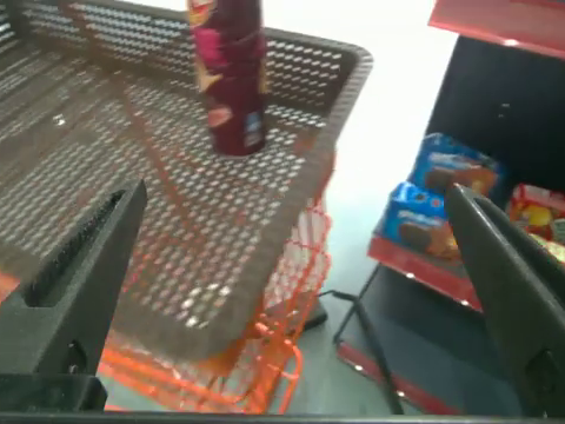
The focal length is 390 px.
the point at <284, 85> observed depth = 45.0 centimetres.
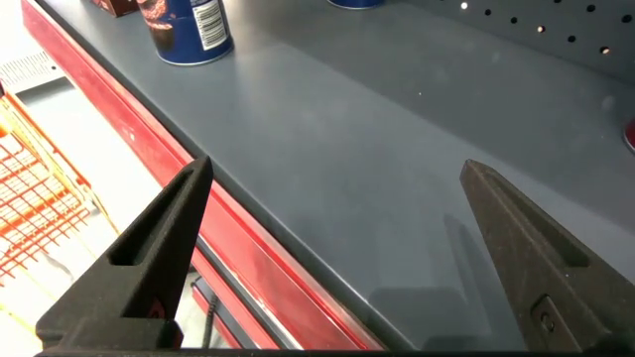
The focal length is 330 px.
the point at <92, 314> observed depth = 6.4 centimetres.
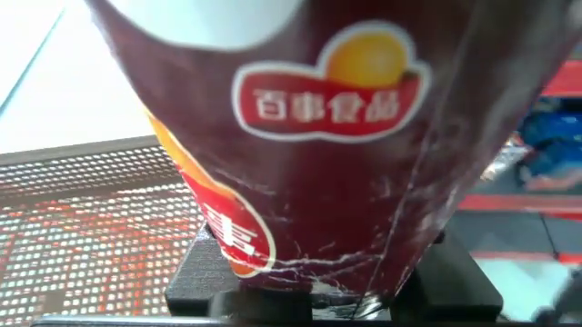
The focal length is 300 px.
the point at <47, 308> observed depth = 35.9 centimetres.
